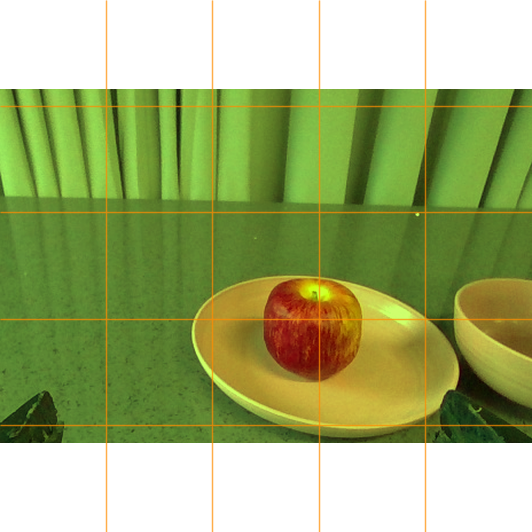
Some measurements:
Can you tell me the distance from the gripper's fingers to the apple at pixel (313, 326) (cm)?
Around 21.0 centimeters

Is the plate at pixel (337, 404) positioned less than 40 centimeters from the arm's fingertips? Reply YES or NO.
YES

